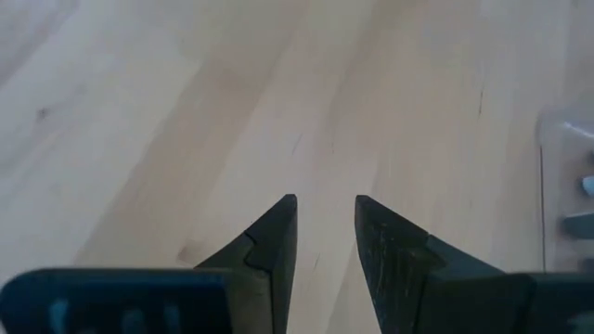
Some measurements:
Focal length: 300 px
Input: Can you tell how far pixel (506, 26) is from the camera, in cm? Leave out the unit.
Output: 27.8
Input: Estimate how far from the lens pixel (503, 263) is. Use cm. Leave out the unit.
Output: 19.8
Input: Find the depth of pixel (210, 218). Use cm. Leave out the unit.
Output: 17.5
Input: Estimate depth: pixel (71, 51). Use cm. Leave out the unit.
Output: 19.4
